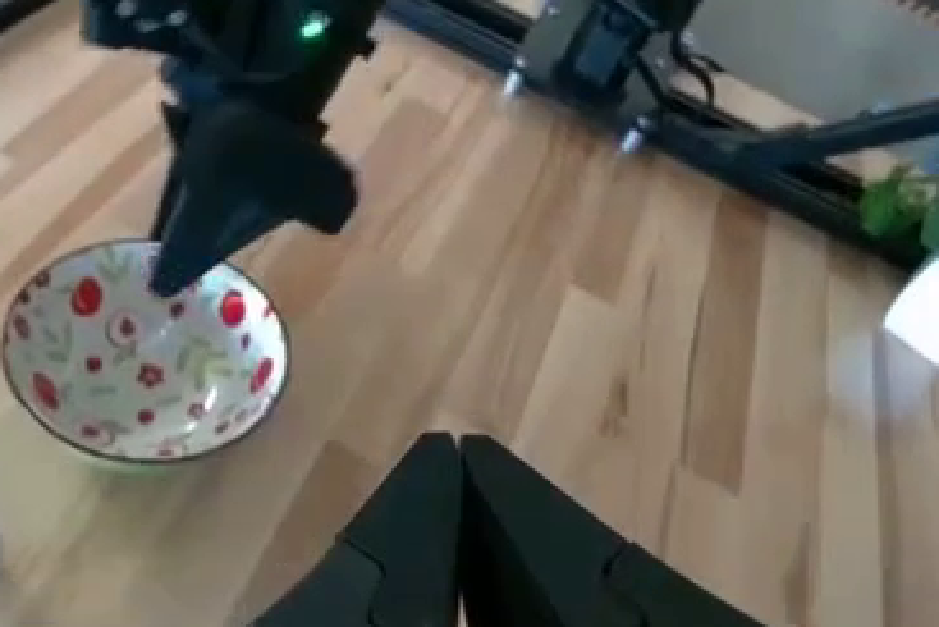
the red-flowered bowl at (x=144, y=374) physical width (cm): 12.0
